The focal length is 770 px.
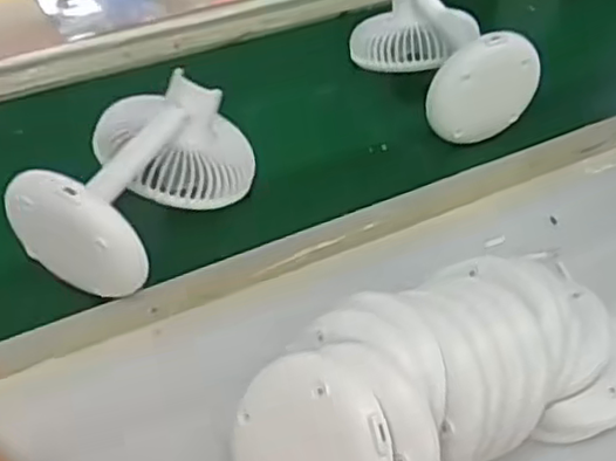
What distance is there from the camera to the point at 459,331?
437mm

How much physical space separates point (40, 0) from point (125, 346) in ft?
1.665

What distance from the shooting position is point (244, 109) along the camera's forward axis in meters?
0.763

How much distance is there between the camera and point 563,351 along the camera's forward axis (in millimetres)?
458

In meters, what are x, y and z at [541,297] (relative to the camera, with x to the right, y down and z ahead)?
(0.144, 0.042, 0.468)

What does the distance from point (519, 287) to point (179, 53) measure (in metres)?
0.494

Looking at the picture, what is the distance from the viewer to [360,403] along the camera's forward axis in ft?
1.321

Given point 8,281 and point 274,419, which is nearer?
point 274,419

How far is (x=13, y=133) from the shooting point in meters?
0.744

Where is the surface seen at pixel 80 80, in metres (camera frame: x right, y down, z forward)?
(-0.228, -0.151, 0.794)

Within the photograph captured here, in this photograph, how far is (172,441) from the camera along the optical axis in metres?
0.489

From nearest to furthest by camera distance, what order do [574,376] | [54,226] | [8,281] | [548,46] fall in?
[574,376] → [54,226] → [8,281] → [548,46]

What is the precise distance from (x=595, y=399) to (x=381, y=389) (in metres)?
0.163

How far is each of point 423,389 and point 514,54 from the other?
35.8 centimetres

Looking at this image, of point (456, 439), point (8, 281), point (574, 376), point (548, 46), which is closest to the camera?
point (456, 439)

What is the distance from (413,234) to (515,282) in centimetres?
15.1

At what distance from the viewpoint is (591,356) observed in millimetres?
483

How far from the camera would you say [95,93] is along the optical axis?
31.04 inches

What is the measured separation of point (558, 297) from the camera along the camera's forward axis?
475 mm

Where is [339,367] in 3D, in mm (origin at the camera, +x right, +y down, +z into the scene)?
(17, 74, 418)

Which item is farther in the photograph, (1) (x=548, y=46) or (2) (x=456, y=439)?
(1) (x=548, y=46)

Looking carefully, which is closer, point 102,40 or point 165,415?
point 165,415

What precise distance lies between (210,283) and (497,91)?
303 mm
